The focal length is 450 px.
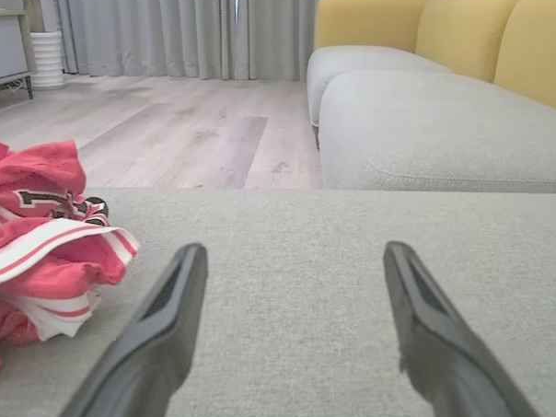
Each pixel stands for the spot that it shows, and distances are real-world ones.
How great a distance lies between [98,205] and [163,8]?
3616mm

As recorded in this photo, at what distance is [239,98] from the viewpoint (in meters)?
2.947

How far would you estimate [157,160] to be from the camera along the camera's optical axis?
174.0 centimetres

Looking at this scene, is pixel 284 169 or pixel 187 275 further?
pixel 284 169

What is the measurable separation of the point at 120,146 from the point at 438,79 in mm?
1271

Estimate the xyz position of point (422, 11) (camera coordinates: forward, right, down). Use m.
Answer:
(2.562, 0.831, -1.130)

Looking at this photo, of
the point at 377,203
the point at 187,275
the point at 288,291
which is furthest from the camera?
the point at 377,203

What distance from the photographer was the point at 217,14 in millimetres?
3533

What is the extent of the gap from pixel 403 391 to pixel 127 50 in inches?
155.05

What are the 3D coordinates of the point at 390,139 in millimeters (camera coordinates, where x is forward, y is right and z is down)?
(759, 192, -117)

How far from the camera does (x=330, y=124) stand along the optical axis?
117.1 cm

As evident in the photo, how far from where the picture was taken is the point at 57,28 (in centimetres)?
363.3

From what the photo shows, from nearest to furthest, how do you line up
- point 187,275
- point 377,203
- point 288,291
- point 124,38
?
point 187,275 < point 288,291 < point 377,203 < point 124,38

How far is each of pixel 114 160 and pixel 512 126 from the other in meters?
1.403

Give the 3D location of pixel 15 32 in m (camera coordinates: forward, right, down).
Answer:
(2.558, -1.474, -0.988)

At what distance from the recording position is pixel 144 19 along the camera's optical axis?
140.98 inches

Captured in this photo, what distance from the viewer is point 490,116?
33.22 inches

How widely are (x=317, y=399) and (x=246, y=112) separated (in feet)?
7.931

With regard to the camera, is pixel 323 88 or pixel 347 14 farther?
pixel 347 14

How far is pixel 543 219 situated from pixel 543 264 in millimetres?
95

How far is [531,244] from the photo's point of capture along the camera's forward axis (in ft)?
1.127

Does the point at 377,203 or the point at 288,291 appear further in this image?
the point at 377,203

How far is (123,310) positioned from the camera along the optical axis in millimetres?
275
